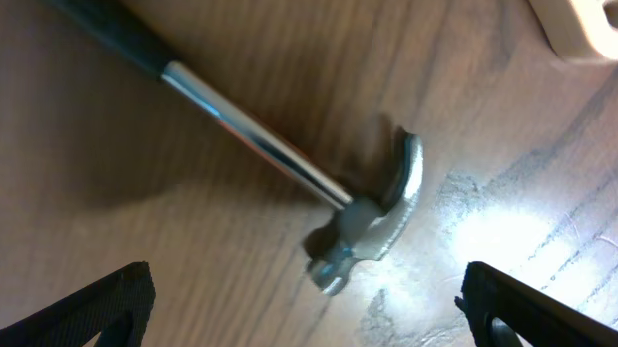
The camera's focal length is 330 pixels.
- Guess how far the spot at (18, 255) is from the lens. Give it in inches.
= 5.6
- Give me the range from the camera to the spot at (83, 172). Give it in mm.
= 133
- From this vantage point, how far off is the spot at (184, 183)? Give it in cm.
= 13.2
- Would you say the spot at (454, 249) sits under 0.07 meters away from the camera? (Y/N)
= N
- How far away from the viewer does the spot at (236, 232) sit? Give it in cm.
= 13.6
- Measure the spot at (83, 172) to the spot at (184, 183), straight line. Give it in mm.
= 43
